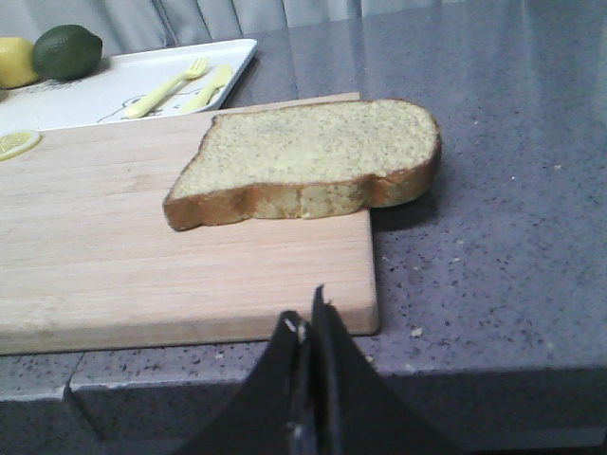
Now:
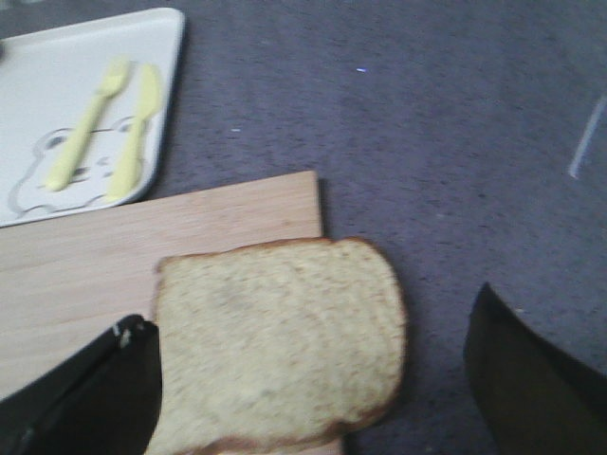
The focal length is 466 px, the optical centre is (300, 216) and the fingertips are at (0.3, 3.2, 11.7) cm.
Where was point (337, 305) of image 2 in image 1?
[373, 126]
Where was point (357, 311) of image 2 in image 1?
[391, 129]
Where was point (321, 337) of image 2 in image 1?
[357, 139]
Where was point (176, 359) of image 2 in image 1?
[223, 154]
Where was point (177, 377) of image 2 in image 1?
[222, 160]
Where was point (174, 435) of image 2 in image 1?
[211, 183]
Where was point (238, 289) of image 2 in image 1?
[283, 124]
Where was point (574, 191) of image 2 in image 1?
out of view
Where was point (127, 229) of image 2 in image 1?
[190, 121]
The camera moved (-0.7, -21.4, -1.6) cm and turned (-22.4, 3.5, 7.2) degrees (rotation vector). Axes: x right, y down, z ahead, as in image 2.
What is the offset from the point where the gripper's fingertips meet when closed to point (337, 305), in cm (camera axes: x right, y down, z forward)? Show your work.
Same point in image 1: (373, 126)
Lens distortion: small
Corrected for the turn = (373, 126) rotated by (22.4, -3.5, -7.2) degrees = (327, -97)
Shift in y = -97 - 305 = -402 px
Pixels from centre = -97 - 216 = -313 px
Depth = (focal length · move down - pixels from centre · move ahead) / shift = (466 · (-21.4) - (-313) · (-1.6)) / (-402) = (-9972.4 - 500.8) / (-402) = -10473.2 / (-402) = 26.1 cm
Right of the camera = (x - centre x) · depth / focal length = (337 - 300) · 26.1 / 466 = 2.1 cm
Down from the camera = (y - centre y) · depth / focal length = (305 - 216) · 26.1 / 466 = 5.0 cm
Offset = (right, down, depth) - fingertips = (2.1, 5.0, 26.1) - (0.3, 3.2, 11.7) = (1.8, 1.8, 14.4) cm
If I closed now, would that point be between the fingertips? no
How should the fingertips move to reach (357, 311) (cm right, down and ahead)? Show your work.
Same point in image 1: (391, 129)
Lens distortion: small
Corrected for the turn = (391, 129) rotated by (22.4, -3.5, -7.2) degrees = (348, -95)
Shift in y = -95 - 311 = -406 px
Pixels from centre = -95 - 216 = -311 px
Depth = (focal length · move down - pixels from centre · move ahead) / shift = (466 · (-21.4) - (-311) · (-1.6)) / (-406) = (-9972.4 - 497.6) / (-406) = -10470 / (-406) = 25.8 cm
Right of the camera = (x - centre x) · depth / focal length = (357 - 300) · 25.8 / 466 = 3.2 cm
Down from the camera = (y - centre y) · depth / focal length = (311 - 216) · 25.8 / 466 = 5.3 cm
Offset = (right, down, depth) - fingertips = (3.2, 5.3, 25.8) - (0.3, 3.2, 11.7) = (2.9, 2.1, 14.1) cm
If I closed now, would that point be between the fingertips? no
